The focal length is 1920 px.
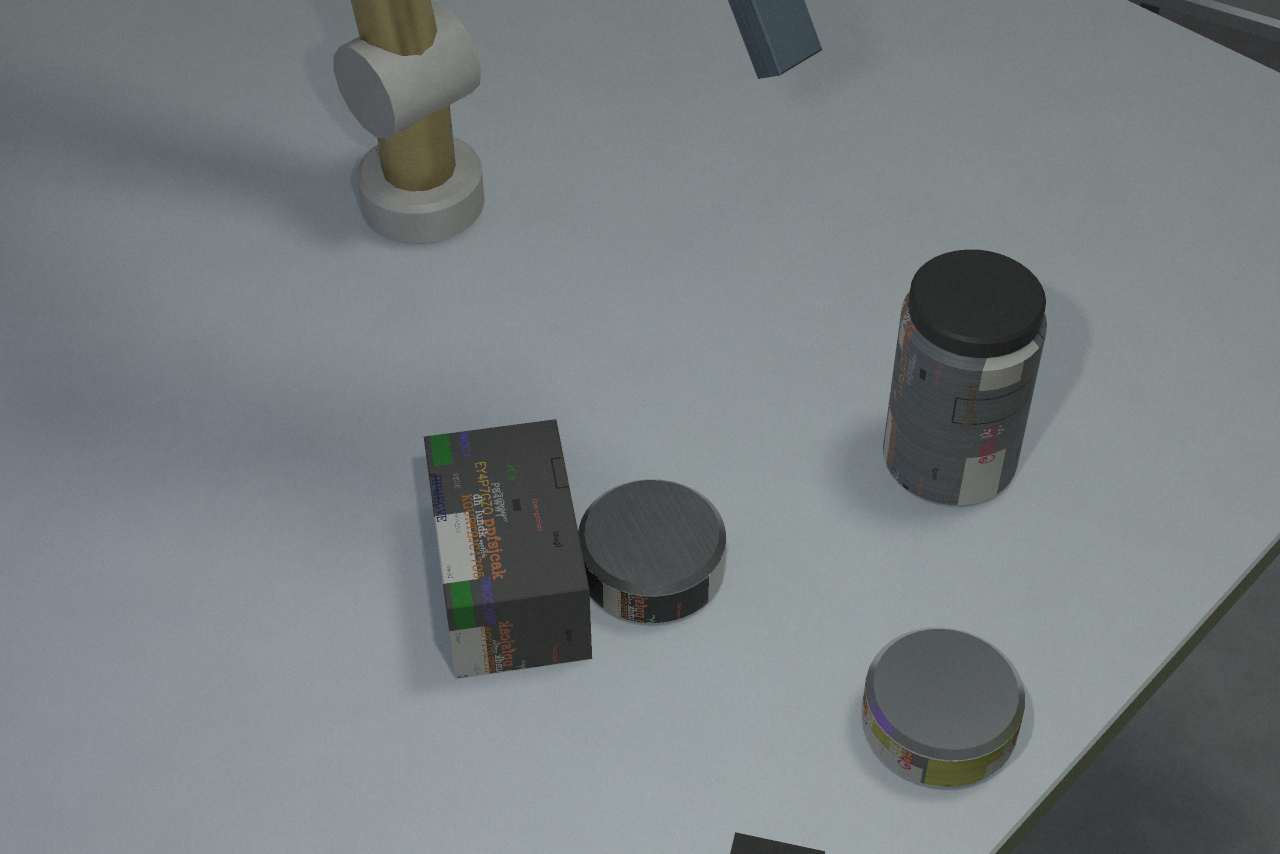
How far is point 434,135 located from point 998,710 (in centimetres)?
53.3

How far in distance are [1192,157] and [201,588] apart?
750 millimetres

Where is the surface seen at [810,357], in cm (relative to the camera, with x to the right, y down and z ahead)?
(11.0, -4.5, 123.4)

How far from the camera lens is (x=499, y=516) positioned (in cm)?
106.3

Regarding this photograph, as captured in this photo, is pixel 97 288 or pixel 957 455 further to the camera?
pixel 97 288

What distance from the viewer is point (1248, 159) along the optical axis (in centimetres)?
136.2

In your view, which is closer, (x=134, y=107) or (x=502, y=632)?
(x=502, y=632)

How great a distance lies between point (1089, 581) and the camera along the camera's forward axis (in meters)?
1.113

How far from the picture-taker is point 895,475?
1.155 meters

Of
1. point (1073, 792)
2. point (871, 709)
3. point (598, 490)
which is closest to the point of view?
point (871, 709)

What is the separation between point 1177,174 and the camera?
135.2 centimetres

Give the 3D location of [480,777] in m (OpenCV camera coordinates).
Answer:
(-0.085, 0.188, 1.028)

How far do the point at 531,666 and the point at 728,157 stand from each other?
0.456 meters

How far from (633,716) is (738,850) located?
0.128m

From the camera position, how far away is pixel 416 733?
1.046 m

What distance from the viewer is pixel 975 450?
1108 millimetres

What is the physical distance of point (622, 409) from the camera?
1.205 metres
